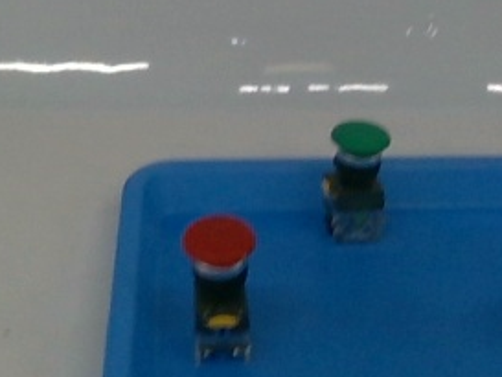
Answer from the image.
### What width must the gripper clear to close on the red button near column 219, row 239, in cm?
3.7

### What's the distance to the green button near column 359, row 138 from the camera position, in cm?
47.4

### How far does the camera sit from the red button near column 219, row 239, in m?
0.377

